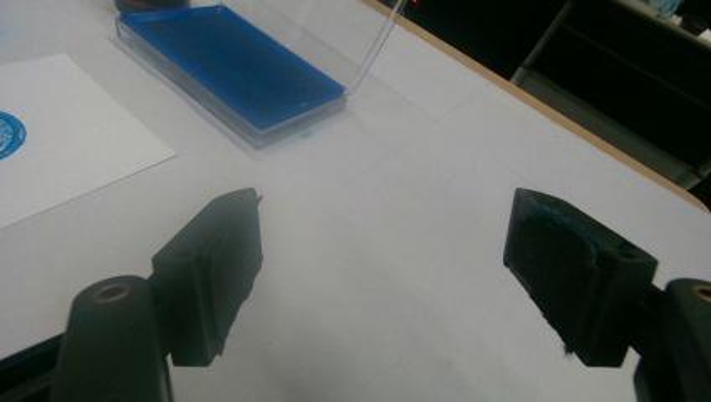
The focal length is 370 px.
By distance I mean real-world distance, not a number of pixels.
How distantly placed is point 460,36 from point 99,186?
1.816m

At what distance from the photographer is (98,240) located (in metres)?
0.146

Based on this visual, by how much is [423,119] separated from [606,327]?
0.813 feet

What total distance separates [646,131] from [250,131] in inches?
66.49

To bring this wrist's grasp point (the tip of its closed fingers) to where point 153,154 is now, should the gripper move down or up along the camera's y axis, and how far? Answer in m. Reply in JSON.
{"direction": "up", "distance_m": 0.032}

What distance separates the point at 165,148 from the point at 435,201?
0.160 metres

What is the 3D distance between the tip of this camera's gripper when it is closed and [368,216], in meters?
0.092

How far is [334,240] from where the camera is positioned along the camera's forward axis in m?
0.186

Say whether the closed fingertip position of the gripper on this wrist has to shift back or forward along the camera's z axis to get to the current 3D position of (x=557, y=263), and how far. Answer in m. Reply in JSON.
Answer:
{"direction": "back", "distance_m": 0.031}

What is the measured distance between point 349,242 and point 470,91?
0.259 meters

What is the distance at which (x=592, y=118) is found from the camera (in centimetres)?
146.7

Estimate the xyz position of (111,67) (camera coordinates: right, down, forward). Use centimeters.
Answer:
(-14.9, -8.2, 22.1)

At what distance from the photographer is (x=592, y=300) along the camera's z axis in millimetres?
72

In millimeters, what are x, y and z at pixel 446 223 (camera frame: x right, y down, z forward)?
(57, 13, 222)

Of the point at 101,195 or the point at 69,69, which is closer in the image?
the point at 101,195

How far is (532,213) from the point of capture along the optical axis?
0.090 m

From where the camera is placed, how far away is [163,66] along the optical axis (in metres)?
0.228

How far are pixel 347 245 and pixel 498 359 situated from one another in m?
0.089

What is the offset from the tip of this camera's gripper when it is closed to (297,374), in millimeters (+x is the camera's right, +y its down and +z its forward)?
(-30, 57, 24)

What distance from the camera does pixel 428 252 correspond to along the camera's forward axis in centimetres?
20.1

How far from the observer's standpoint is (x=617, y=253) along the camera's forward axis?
0.068 m

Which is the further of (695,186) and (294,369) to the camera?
(695,186)

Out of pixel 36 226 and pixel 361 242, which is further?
pixel 361 242

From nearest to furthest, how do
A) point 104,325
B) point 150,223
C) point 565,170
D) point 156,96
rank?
1. point 104,325
2. point 150,223
3. point 156,96
4. point 565,170

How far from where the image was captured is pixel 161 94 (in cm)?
21.9

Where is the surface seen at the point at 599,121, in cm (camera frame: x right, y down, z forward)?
(99.3, -32.7, 146.0)

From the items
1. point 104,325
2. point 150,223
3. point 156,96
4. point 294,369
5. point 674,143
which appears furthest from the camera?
point 674,143
